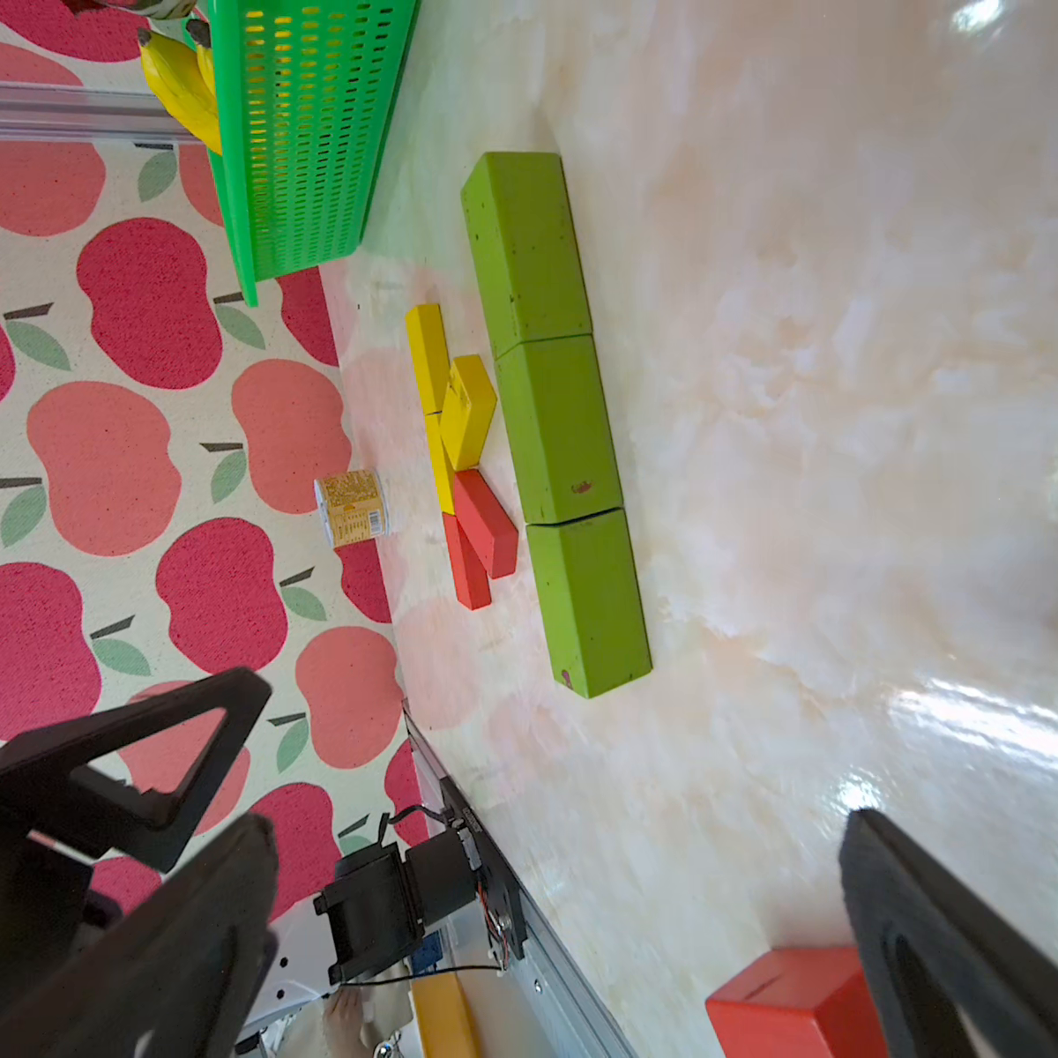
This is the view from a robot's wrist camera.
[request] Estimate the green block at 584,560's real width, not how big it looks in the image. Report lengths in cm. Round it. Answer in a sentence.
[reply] I'd say 4 cm.
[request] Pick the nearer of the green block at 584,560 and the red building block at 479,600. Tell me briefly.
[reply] Looks like the green block.
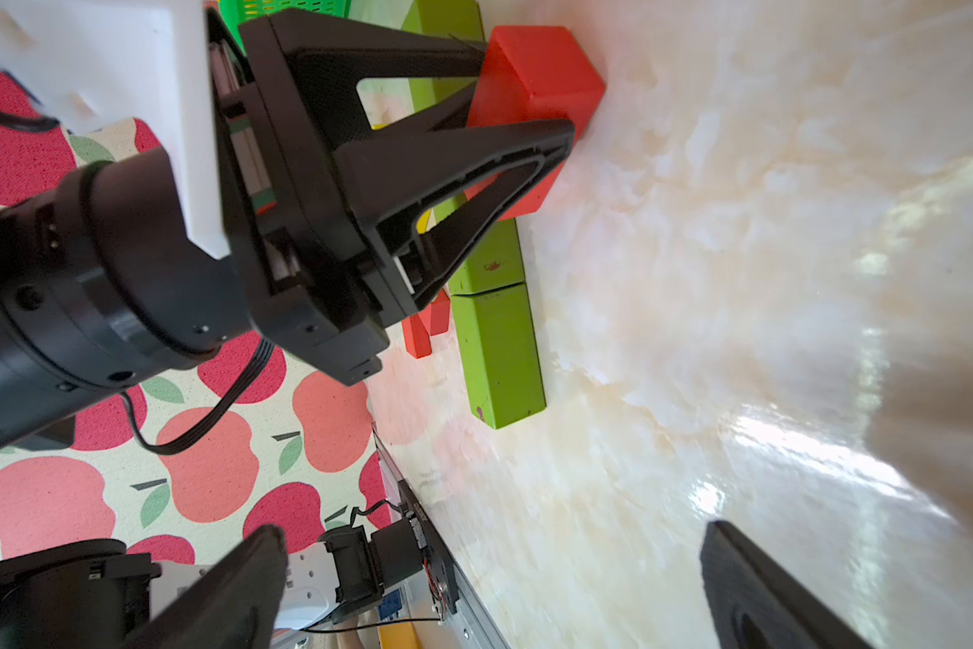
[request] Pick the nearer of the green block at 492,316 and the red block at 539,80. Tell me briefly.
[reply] Looks like the red block.
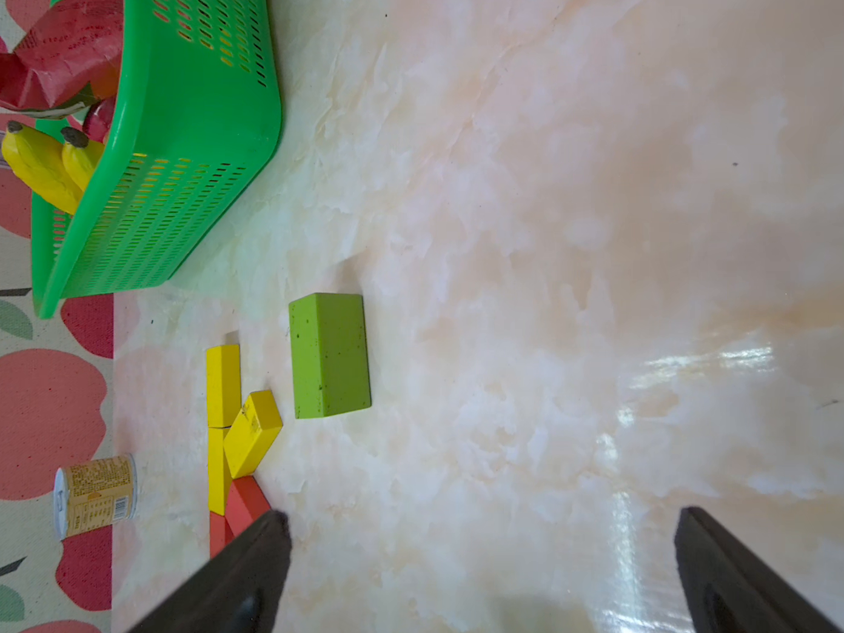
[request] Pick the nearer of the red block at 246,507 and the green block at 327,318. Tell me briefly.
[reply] Looks like the green block.
